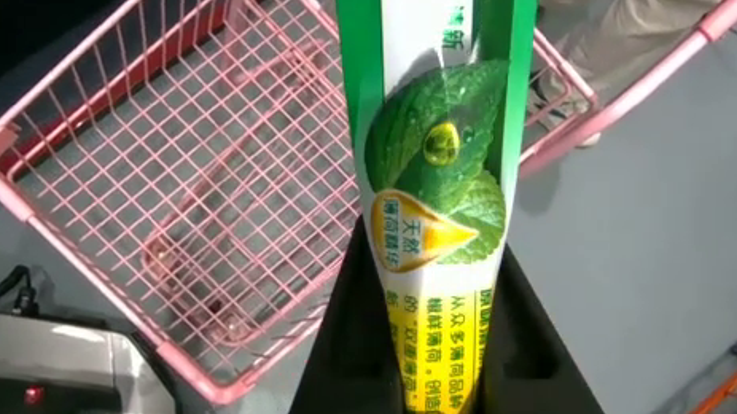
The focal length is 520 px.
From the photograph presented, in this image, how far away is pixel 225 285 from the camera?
1.13 m

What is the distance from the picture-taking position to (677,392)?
4.465ft

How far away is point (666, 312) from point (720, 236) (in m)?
0.28

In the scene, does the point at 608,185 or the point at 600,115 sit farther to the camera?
the point at 608,185

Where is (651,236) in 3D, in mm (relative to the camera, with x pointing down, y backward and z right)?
(81, -1389, 751)

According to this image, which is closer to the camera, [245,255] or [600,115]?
[600,115]

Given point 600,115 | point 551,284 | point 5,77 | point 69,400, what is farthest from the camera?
point 551,284

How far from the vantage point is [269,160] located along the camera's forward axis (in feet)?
3.98

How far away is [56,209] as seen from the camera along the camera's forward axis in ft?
3.63

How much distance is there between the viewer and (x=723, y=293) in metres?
1.43

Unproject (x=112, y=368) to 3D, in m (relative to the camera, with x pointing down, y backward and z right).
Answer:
(0.273, -0.868, -0.433)

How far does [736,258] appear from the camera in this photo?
57.18 inches

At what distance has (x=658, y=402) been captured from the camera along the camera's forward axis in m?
1.34

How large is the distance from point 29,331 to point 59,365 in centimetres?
7.3

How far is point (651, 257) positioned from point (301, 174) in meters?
0.95

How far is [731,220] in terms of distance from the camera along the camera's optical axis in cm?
145.9

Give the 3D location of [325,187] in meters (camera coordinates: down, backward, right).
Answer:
(-0.042, -1.231, -0.106)

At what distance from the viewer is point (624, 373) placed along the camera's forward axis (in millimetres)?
1327

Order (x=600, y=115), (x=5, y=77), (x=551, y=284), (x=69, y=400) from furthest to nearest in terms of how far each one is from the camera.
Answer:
(x=551, y=284) > (x=5, y=77) > (x=69, y=400) > (x=600, y=115)

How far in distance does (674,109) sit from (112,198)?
144.7cm

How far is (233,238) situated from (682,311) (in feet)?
3.89

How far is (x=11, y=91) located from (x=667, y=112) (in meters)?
1.56

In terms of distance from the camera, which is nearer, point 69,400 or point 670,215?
point 69,400
